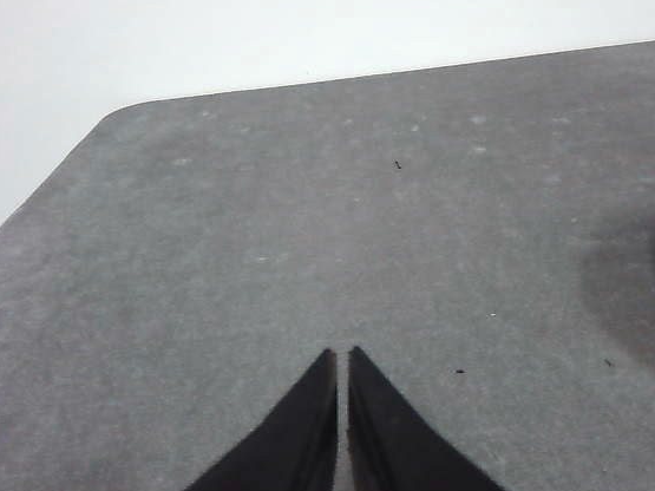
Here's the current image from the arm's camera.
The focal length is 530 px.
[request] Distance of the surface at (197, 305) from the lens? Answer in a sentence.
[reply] The depth of the surface at (197, 305) is 0.344 meters.
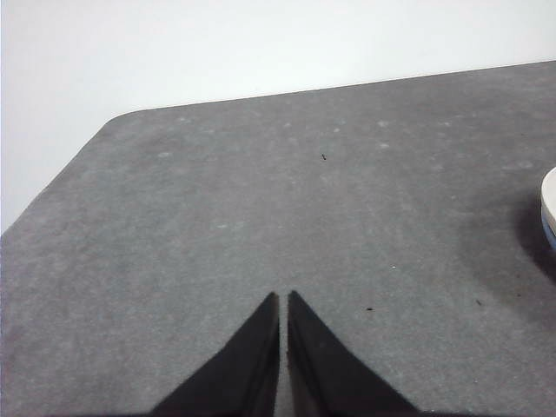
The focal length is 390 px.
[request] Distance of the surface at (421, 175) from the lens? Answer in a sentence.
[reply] The depth of the surface at (421, 175) is 0.415 meters.
